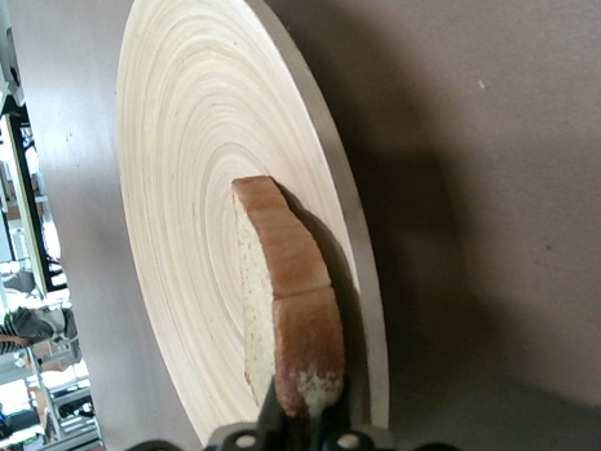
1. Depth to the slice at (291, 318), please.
About 13.8 centimetres
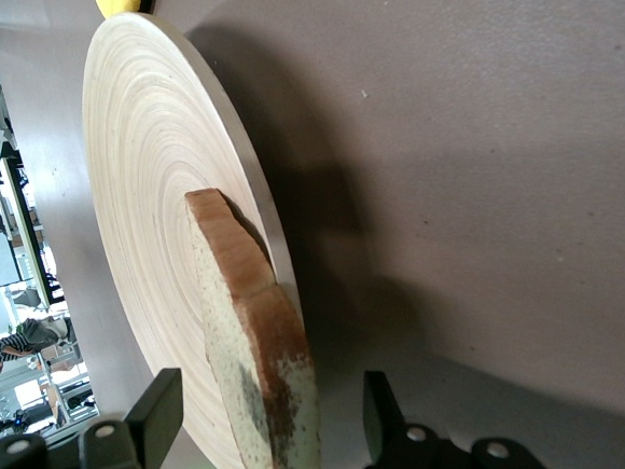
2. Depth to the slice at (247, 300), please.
About 13.8 centimetres
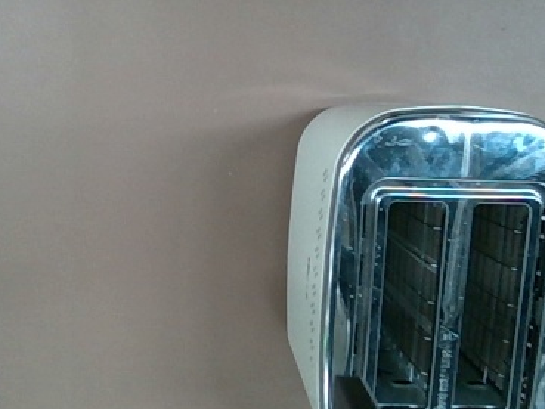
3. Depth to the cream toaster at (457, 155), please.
About 35.3 centimetres
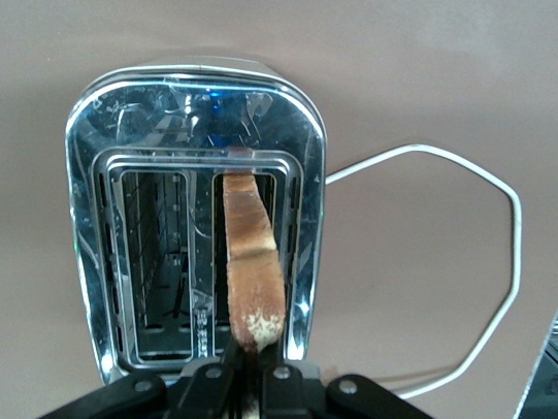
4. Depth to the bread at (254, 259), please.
About 14.3 centimetres
